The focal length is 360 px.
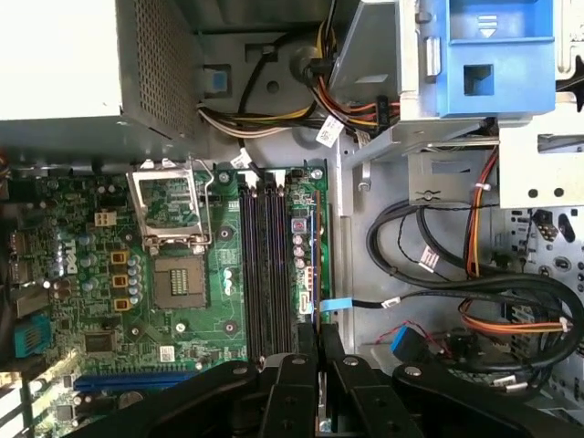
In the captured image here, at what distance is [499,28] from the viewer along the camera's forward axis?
13.1cm

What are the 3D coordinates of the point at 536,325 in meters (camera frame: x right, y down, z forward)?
(0.158, 0.066, 0.231)

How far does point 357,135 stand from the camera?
0.250 m

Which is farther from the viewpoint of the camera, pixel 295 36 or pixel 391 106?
pixel 295 36

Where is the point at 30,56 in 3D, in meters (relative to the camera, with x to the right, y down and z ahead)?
(-0.099, -0.063, 0.134)

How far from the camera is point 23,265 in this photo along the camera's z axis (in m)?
0.277

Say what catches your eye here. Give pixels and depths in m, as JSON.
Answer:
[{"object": "CPU socket", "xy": [177, 279], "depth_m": 0.284}, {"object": "blue drive cage", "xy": [494, 56], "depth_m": 0.126}]

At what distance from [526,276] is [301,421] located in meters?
0.229

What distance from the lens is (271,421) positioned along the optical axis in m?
0.079

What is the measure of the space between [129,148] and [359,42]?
142mm

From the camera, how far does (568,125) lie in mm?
138

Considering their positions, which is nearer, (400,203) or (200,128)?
(200,128)

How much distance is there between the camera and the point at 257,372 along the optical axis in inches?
4.19

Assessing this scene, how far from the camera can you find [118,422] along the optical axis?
8.0 centimetres

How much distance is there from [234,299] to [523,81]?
234 millimetres

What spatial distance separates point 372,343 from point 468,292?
0.303ft

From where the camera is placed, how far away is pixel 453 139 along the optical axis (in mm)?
190

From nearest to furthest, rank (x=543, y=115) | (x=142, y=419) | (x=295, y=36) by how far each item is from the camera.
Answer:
(x=142, y=419), (x=543, y=115), (x=295, y=36)
